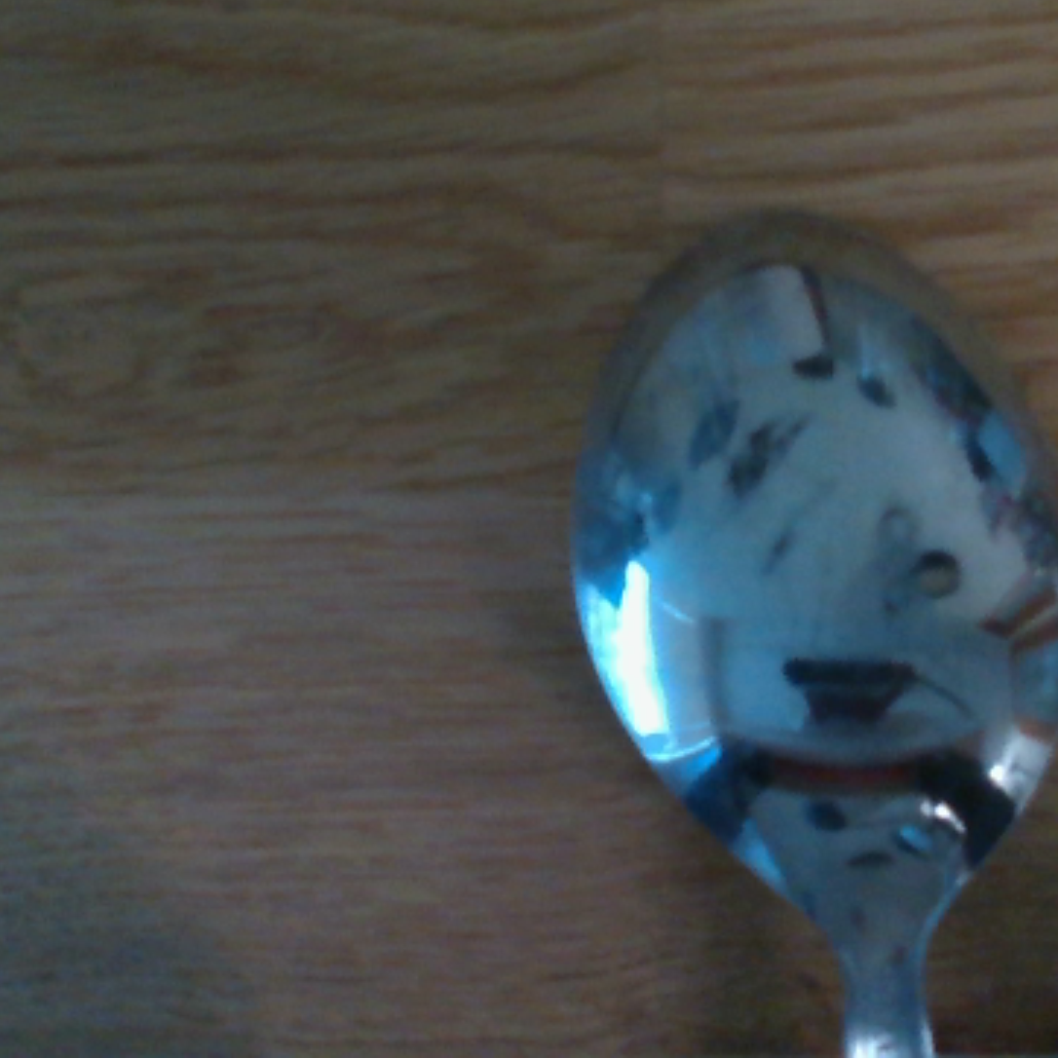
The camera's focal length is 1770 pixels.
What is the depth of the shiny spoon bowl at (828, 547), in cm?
16.0
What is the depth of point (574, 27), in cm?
18.4
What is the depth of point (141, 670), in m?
0.175
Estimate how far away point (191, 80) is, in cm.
18.5
